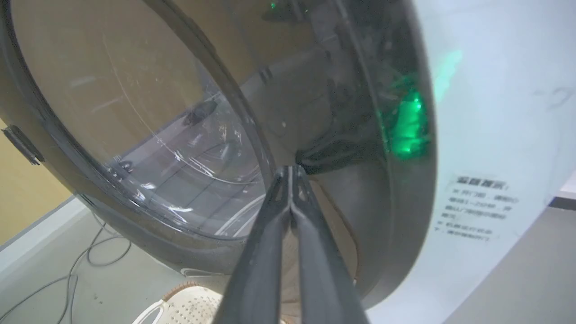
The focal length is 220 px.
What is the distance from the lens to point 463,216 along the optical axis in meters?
0.126

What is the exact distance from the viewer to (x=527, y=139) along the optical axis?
0.307 ft

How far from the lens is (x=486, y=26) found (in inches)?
3.04

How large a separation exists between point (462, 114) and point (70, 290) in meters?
0.983

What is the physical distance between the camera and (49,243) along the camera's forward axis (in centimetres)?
77.5

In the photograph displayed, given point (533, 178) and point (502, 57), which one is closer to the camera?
point (502, 57)

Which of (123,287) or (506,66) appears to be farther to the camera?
(123,287)

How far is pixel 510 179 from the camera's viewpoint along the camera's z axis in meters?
0.107

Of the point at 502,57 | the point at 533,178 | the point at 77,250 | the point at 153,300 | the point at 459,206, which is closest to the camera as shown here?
the point at 502,57

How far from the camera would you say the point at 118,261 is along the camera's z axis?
680 mm

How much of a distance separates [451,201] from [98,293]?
86.9cm

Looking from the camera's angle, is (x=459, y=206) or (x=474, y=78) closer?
(x=474, y=78)

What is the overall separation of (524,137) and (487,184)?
1.17 inches

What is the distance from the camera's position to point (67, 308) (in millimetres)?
576

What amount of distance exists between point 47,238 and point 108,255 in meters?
0.333

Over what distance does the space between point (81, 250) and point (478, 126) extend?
3.509ft

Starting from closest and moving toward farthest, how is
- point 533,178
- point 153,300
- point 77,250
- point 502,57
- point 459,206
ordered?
point 502,57 < point 533,178 < point 459,206 < point 153,300 < point 77,250

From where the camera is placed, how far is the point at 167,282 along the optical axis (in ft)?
1.982

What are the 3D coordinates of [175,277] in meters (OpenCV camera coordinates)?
(-0.319, 0.329, 0.614)

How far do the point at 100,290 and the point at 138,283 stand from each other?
0.386 ft

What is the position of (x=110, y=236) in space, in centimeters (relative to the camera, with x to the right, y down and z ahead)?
(-63.4, 26.8, 76.6)

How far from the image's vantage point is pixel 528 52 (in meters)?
0.077

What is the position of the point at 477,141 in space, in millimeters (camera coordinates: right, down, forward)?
(90, -10, 102)
